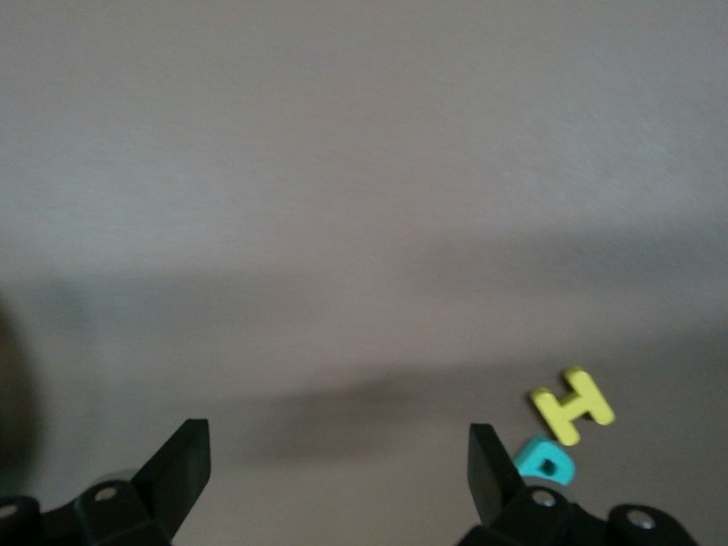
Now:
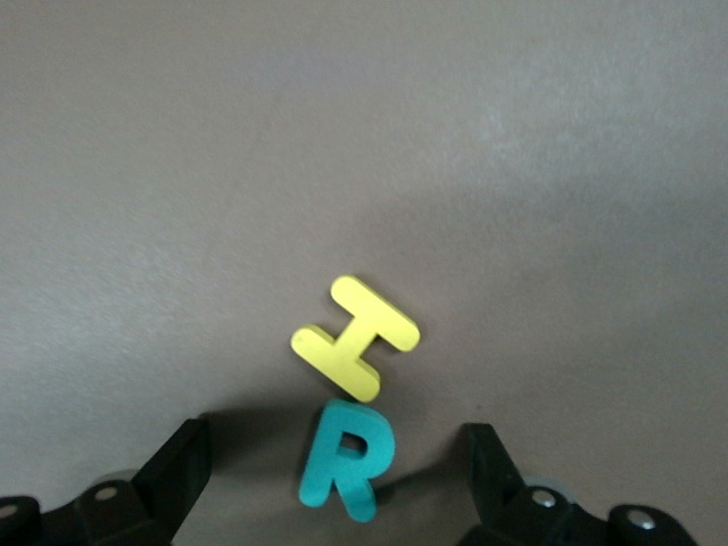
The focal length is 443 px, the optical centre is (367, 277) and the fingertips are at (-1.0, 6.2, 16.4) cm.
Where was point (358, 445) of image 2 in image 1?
[548, 468]
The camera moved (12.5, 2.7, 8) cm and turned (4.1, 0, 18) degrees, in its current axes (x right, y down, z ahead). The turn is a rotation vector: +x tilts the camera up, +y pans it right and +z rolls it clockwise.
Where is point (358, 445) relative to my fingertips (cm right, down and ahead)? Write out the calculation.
In image 1: (548, 468)
Lens distortion: small
Without the rotation = (548, 468) rotated by (-4.1, 0, -18) degrees = (610, 438)
Parallax in x = 610 - 358 = 252 px
Pixels from centre = 610 - 367 = 243 px
Depth = (focal length * move right - pixels from centre * move ahead) / parallax = (443 * 12.5 - 243 * 8) / 252 = (5537.5 - 1944) / 252 = 3593.5 / 252 = 14.3 cm
Right of the camera = (x - centre x) * depth / focal length = (358 - 367) * 14.3 / 443 = -0.3 cm
Down from the camera = (y - centre y) * depth / focal length = (445 - 277) * 14.3 / 443 = 5.4 cm
Offset = (right, down, depth) - fingertips = (-0.3, 5.4, 14.3) - (-1.0, 6.2, 16.4) = (0.7, -0.8, -2.1) cm
Between the fingers? yes
